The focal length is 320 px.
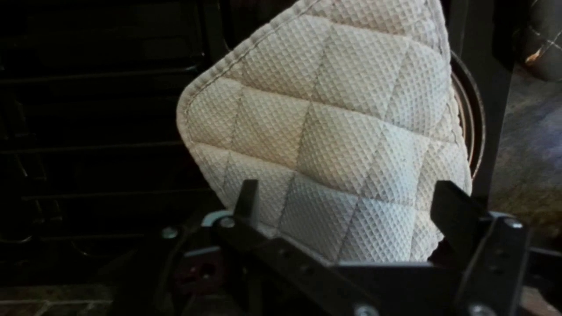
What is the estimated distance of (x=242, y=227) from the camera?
0.113 meters

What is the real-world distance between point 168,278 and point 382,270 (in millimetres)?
60

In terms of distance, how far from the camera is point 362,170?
0.671 ft

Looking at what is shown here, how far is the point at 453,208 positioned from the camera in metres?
0.140

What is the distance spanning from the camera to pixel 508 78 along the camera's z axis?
310 mm

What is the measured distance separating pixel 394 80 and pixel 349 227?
9.7cm

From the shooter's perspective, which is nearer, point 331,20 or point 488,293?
point 488,293

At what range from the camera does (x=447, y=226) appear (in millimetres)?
146

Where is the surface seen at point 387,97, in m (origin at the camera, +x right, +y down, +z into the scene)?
(0.065, -0.039, 0.200)

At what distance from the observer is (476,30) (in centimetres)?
29.1

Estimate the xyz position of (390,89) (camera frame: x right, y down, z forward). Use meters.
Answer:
(0.066, -0.043, 0.198)

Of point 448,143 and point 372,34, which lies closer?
point 372,34

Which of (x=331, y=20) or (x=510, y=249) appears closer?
(x=510, y=249)

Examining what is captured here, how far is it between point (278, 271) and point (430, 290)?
4.1 centimetres

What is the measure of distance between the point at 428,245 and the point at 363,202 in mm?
68

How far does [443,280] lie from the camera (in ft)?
0.297

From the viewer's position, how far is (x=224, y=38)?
0.938 feet
